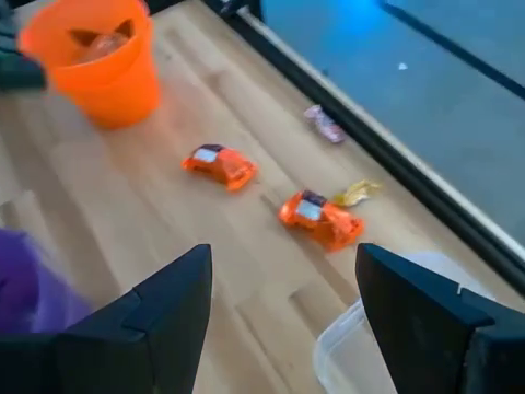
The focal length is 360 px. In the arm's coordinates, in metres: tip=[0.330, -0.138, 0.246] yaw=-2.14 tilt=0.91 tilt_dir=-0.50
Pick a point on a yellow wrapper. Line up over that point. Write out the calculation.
Yellow wrapper: pixel (358, 192)
Spot straight below the gripper: (293, 363)
Offset right in the picture ~ 0.079 m
Offset up in the picture ~ 0.172 m
Picture right, in the arm's axes = (cos(yaw), sin(yaw)) = (cos(-2.14), sin(-2.14)) = (-0.539, -0.842)
Picture up, in the arm's axes = (-sin(yaw), cos(yaw)) = (0.842, -0.539)
Move = offset right * picture right + offset up * picture up = 0.079 * (-0.539, -0.842) + 0.172 * (0.842, -0.539) = (0.102, -0.159) m
Goal = tip + move = (0.330, -0.138) + (0.102, -0.159) = (0.432, -0.297) m
Distance to move = sqrt(0.102**2 + (-0.159)**2) = 0.189 m
Lined up before the move (within 0.02 m)? 0.189 >= 0.02, so no
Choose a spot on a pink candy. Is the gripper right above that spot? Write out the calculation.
Pink candy: pixel (325, 124)
Spot straight below the gripper: (293, 363)
Offset right in the picture ~ 0.053 m
Offset up in the picture ~ 0.277 m
Picture right, in the arm's axes = (cos(yaw), sin(yaw)) = (cos(-2.14), sin(-2.14)) = (-0.539, -0.842)
Picture up, in the arm's axes = (-sin(yaw), cos(yaw)) = (0.842, -0.539)
Move = offset right * picture right + offset up * picture up = 0.053 * (-0.539, -0.842) + 0.277 * (0.842, -0.539) = (0.205, -0.194) m
Goal = tip + move = (0.330, -0.138) + (0.205, -0.194) = (0.535, -0.332) m
Distance to move = sqrt(0.205**2 + (-0.194)**2) = 0.282 m
Lined up (within 0.02 m)? 0.282 >= 0.02, so no
